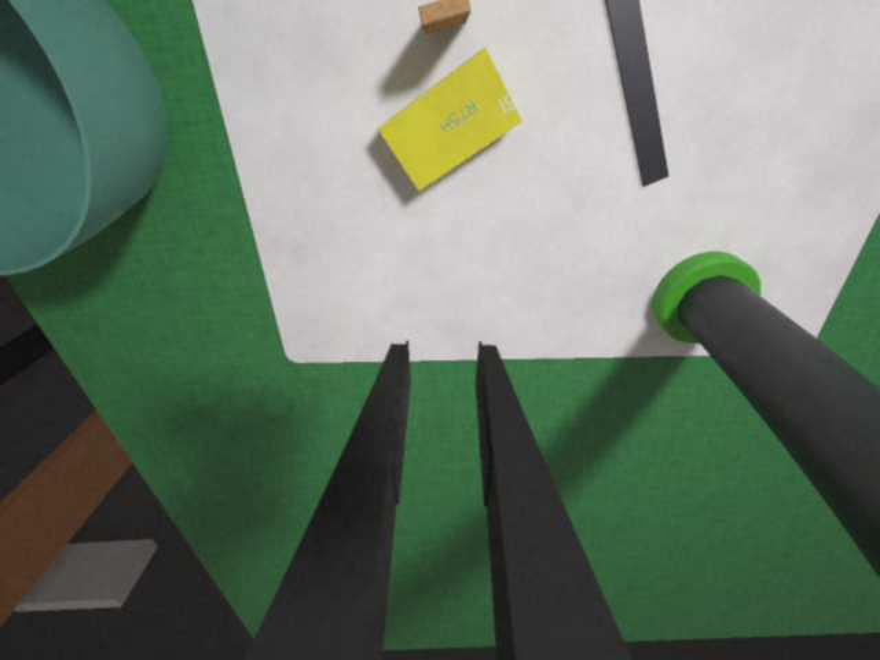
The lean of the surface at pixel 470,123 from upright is 90 deg.
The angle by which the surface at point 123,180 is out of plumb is 6 deg.
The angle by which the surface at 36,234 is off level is 83 deg.
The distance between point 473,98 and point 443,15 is 2.5in.
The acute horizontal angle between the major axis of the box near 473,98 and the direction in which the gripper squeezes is 33 deg.
